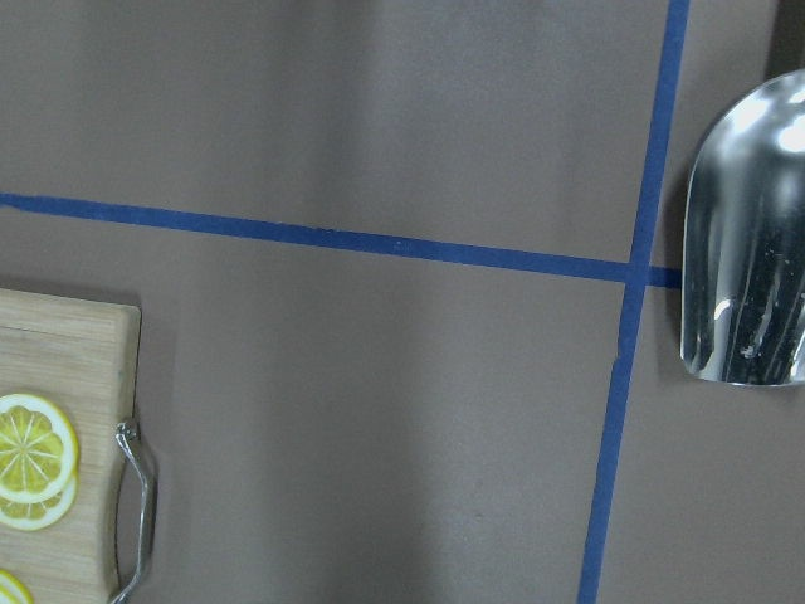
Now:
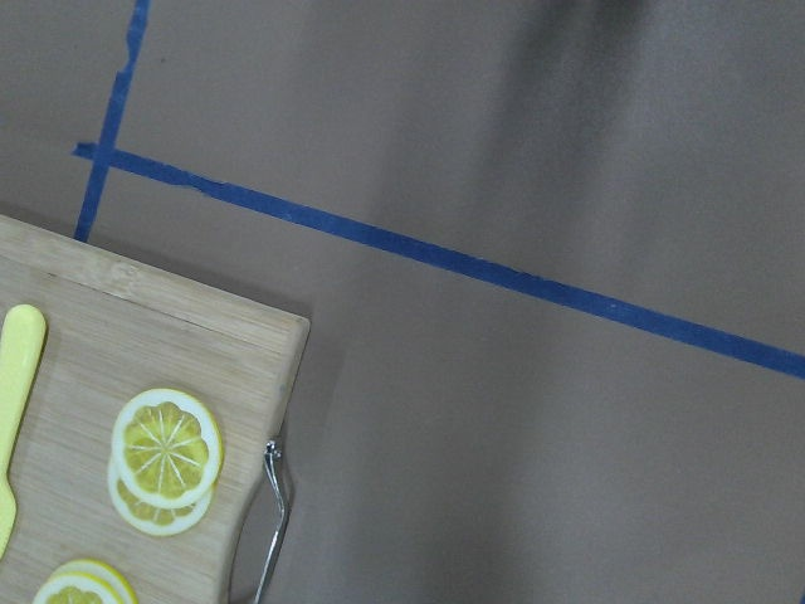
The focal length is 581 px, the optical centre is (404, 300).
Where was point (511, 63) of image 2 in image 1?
[271, 43]
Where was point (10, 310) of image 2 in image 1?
out of view
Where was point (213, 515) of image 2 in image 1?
[81, 500]
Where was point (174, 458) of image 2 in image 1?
[32, 456]
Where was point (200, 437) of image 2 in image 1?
[52, 431]
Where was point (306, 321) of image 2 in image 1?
[134, 308]
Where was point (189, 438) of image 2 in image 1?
[42, 435]
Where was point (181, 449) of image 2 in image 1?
[37, 446]
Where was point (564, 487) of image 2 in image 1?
[389, 409]
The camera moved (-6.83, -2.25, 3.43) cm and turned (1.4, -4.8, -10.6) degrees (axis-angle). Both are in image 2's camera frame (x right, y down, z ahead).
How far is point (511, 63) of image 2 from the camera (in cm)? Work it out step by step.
Match in image 1: (271, 43)
Lens distortion: small
Without the rotation = (271, 43) rotated by (-1.4, 4.8, 10.6) degrees = (369, 48)
Disparity in x = 369 − 511 = -142 px
Pixels from centre = 369 − 404 = -35 px
Depth = (focal length × move right − pixels from centre × move ahead) ÷ disparity = (581 × (-6.83) − (-35) × 3.43) ÷ (-142) = (-3968.23 − (-120.05)) ÷ (-142) = -3848.18 ÷ (-142) = 27.1 cm
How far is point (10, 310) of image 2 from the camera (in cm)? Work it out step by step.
Match in image 1: out of view, so can't triangulate
Depth ≈ 30.0 cm
